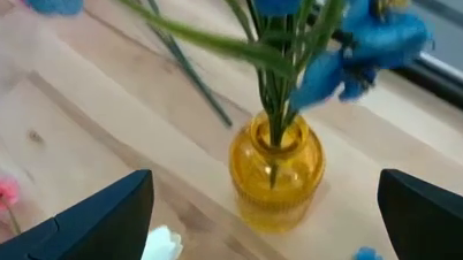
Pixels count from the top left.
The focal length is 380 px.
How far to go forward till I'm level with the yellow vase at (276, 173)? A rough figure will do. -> 12 cm
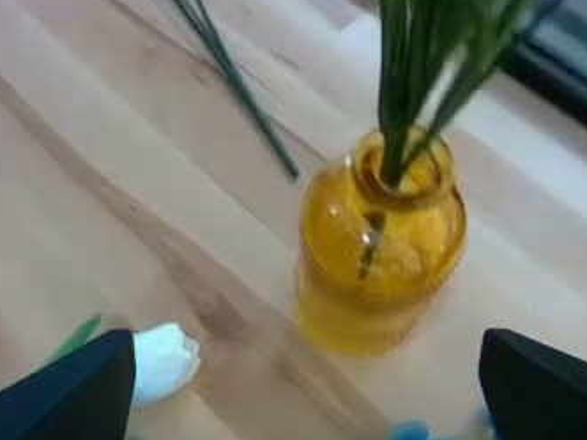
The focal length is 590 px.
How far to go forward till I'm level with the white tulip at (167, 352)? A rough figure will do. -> 14 cm
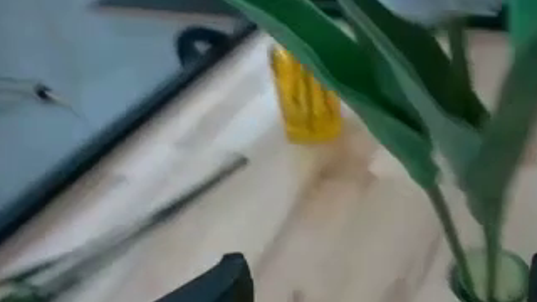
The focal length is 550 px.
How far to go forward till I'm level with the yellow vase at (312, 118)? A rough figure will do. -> 44 cm
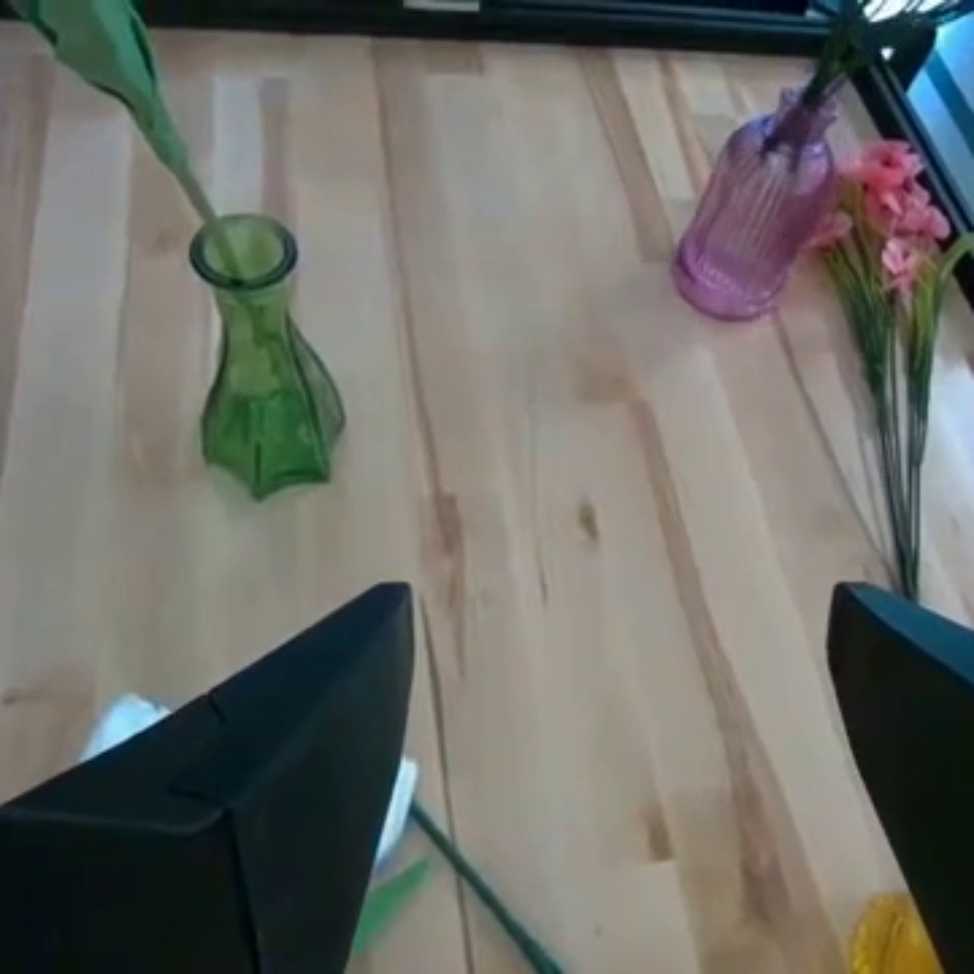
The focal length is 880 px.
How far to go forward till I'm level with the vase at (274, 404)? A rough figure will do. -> 26 cm
